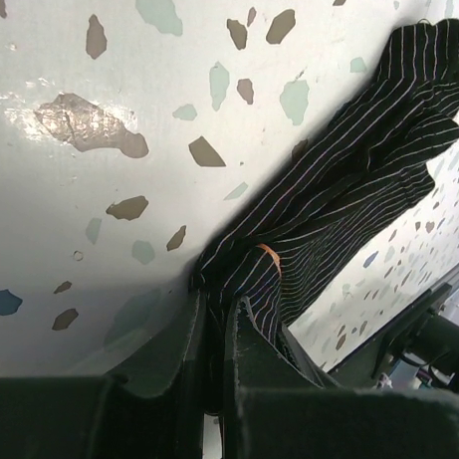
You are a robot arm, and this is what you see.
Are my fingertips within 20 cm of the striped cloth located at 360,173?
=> yes
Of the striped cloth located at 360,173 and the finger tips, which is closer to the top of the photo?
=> the striped cloth located at 360,173
